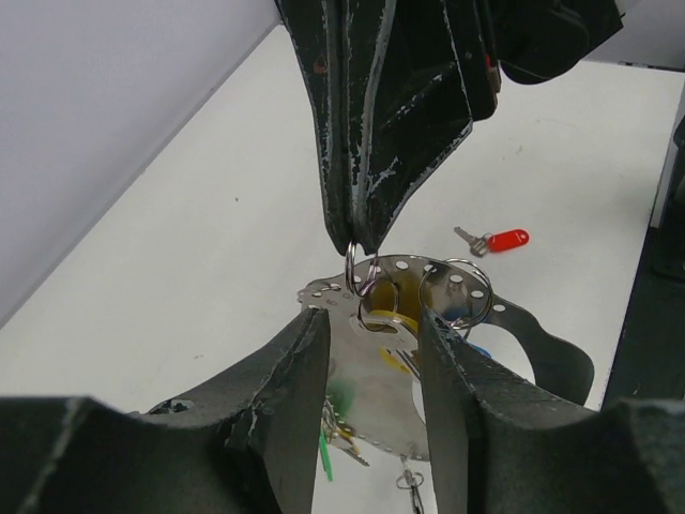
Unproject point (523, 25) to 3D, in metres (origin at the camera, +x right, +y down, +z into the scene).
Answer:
(0.090, -0.115, 0.224)

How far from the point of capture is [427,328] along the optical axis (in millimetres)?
123

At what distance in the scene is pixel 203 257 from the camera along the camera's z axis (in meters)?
0.613

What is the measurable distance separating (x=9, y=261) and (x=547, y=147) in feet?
2.372

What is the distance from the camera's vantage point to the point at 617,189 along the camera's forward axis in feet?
1.715

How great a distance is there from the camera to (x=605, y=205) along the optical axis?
20.27 inches

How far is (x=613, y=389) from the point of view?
41.0cm

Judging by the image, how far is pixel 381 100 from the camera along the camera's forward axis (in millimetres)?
139

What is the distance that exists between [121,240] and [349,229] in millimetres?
619

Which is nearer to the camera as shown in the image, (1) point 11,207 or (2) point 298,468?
(2) point 298,468

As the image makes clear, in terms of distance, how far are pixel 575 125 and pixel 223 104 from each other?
0.547 meters

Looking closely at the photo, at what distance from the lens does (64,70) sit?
0.631m

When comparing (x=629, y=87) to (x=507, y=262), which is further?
(x=629, y=87)

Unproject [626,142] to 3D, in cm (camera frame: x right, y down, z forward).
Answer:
(35.6, -14.3, 55.5)

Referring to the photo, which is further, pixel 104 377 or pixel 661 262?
pixel 104 377

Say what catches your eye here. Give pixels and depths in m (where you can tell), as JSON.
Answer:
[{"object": "small split ring", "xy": [356, 273]}, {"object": "table", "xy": [559, 161], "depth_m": 0.564}, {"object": "yellow-headed key", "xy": [395, 317]}, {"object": "flat grey perforated metal band", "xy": [379, 391]}, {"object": "blue tag", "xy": [480, 349]}]

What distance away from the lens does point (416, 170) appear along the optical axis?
0.507 feet

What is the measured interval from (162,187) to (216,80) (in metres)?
0.257
